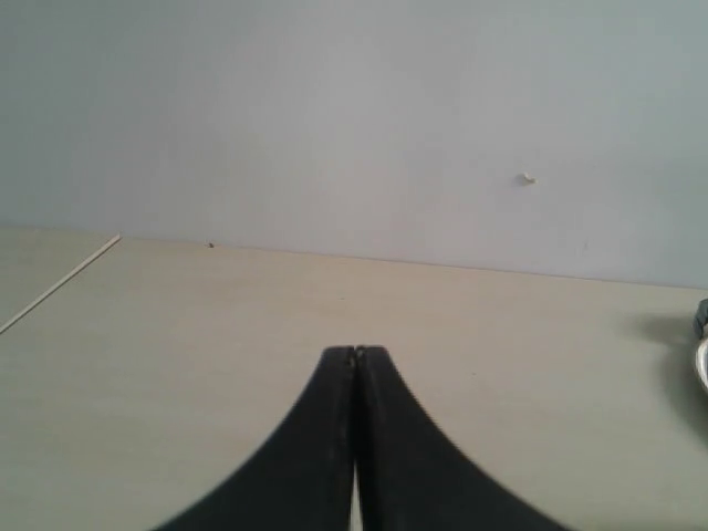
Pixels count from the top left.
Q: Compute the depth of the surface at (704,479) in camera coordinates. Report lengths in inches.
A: It's 15.4 inches away.
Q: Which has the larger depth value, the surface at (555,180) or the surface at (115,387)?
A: The more distant is the surface at (555,180).
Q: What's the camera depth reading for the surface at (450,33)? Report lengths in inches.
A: 22.0 inches.
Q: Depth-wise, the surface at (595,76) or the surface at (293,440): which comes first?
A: The closer one is the surface at (293,440).
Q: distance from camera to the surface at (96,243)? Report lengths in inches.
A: Estimated at 28.1 inches.
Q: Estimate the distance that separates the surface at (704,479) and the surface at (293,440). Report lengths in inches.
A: I'd say 16.9 inches.
